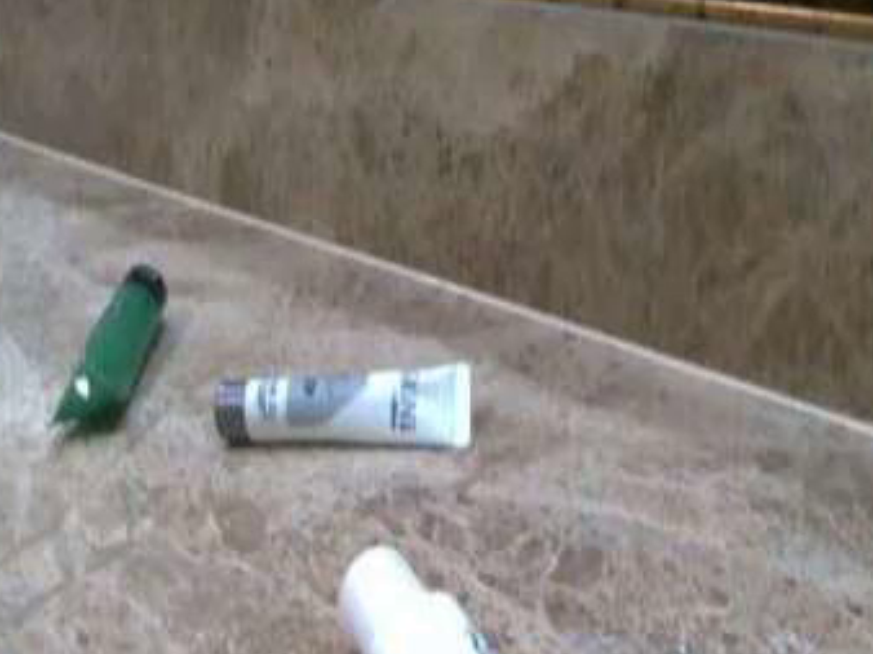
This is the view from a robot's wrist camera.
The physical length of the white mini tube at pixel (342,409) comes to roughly 0.115 metres.
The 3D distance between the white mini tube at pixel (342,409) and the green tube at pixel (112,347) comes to 0.131 metres.
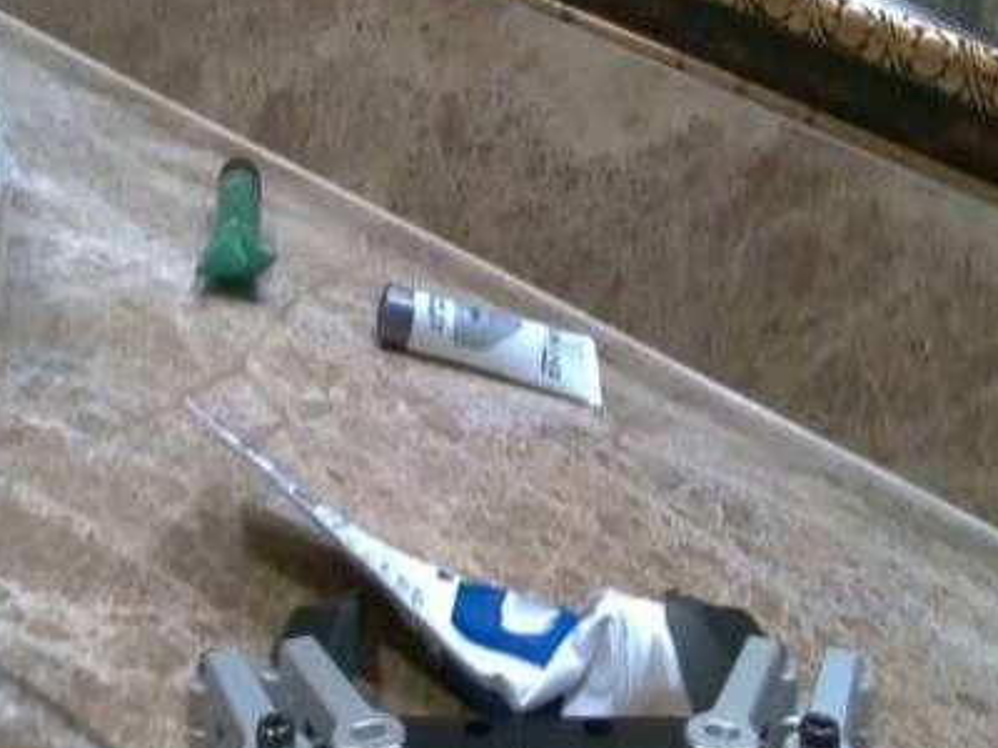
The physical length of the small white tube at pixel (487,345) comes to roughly 0.117 metres.
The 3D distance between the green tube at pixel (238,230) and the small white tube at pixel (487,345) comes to 0.123 metres.
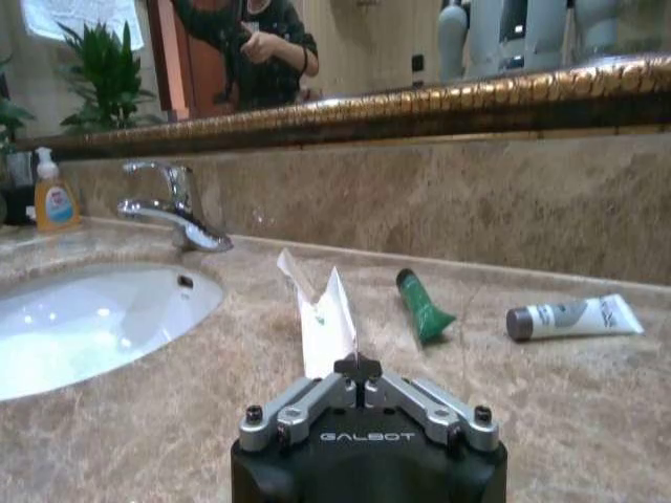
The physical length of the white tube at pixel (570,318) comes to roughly 0.117 metres.
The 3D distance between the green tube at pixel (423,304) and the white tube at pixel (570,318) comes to 0.127 metres.
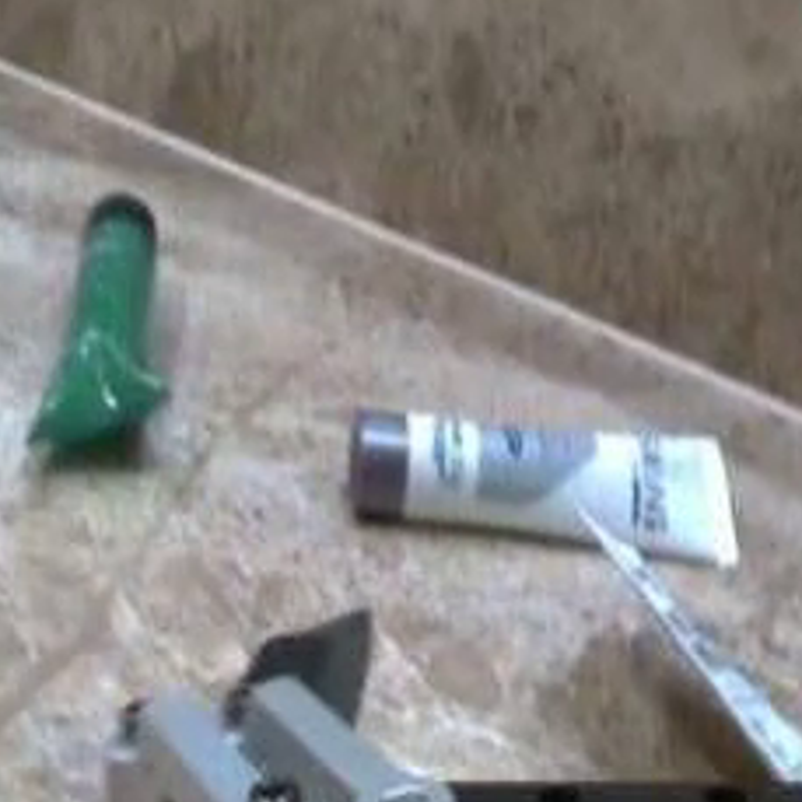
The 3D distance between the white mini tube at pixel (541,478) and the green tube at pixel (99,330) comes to 0.127 metres.
